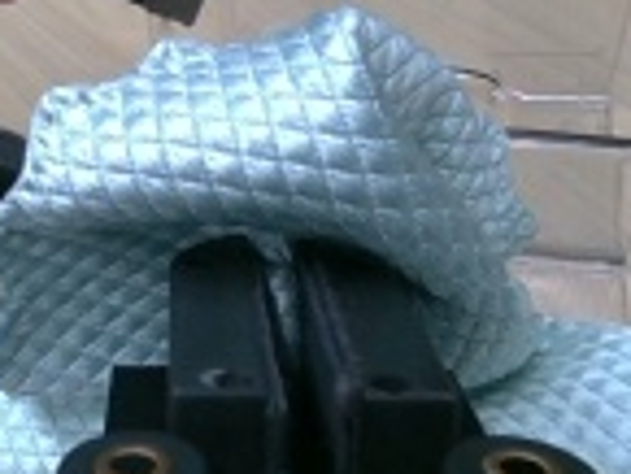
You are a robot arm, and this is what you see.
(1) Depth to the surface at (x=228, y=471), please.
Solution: 7.8 centimetres
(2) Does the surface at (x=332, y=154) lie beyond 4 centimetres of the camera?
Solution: Yes
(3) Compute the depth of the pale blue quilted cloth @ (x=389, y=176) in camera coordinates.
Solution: 9.5 centimetres
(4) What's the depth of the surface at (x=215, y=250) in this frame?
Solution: 10.4 centimetres
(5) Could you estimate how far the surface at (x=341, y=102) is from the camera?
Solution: 9.6 centimetres
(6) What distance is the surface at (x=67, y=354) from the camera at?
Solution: 11.4 centimetres
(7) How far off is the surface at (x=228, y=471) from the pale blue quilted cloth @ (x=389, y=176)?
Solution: 3.4 centimetres
